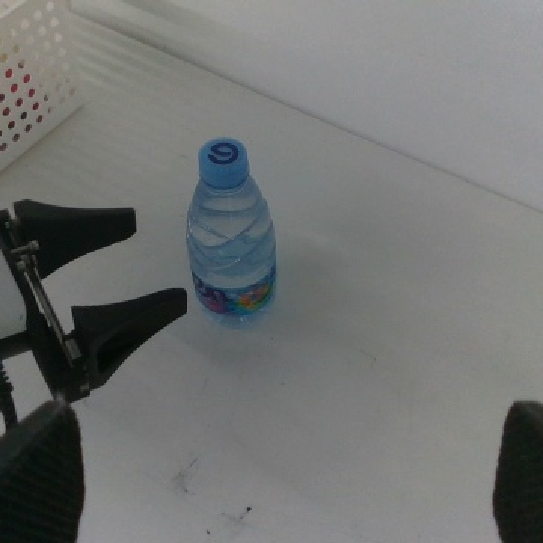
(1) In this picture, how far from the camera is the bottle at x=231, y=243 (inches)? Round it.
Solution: Looks like 18 inches.
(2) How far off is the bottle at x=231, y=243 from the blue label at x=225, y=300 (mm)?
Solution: Roughly 62 millimetres in a straight line.
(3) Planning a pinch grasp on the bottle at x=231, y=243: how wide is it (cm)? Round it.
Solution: Approximately 6 centimetres.
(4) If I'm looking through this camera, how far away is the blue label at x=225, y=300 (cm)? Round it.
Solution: The depth is 50 centimetres.
